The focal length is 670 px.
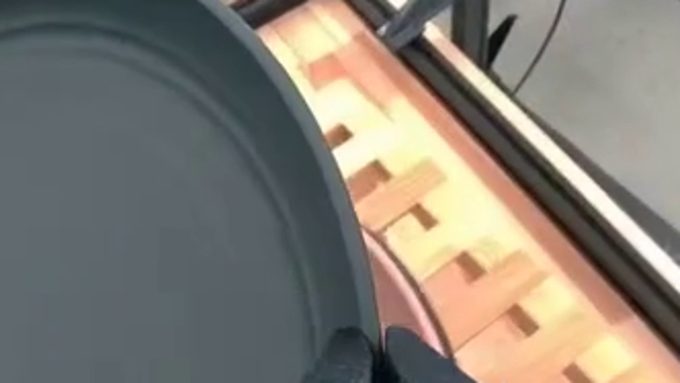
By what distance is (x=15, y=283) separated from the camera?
15.3 centimetres

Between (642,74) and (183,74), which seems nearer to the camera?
(183,74)

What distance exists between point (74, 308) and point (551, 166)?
34.9 centimetres

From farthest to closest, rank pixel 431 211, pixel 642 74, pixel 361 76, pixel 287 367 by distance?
1. pixel 642 74
2. pixel 361 76
3. pixel 431 211
4. pixel 287 367

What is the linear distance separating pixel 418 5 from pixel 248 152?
0.382 m

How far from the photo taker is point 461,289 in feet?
1.357

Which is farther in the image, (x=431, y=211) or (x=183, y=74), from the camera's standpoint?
(x=431, y=211)

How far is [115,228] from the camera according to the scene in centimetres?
15.1

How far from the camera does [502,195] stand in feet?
1.458

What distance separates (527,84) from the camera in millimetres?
1544

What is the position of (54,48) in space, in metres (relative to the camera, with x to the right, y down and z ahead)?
(-0.069, -0.034, 0.160)

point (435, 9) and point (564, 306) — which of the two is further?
point (435, 9)

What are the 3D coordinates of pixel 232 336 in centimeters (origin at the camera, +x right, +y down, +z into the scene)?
(-2.3, 3.1, 13.7)

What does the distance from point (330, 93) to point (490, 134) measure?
125mm

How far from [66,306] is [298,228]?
60 millimetres

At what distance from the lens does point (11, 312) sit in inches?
5.96

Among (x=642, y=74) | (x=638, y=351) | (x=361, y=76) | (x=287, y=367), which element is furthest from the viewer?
(x=642, y=74)

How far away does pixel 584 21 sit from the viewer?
5.314ft

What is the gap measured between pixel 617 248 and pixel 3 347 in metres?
0.356

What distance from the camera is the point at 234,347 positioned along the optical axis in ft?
0.448

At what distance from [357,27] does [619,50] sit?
47.61 inches

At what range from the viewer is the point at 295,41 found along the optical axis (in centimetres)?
54.3

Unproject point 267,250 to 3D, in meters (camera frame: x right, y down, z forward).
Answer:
(-0.015, 0.012, 0.138)
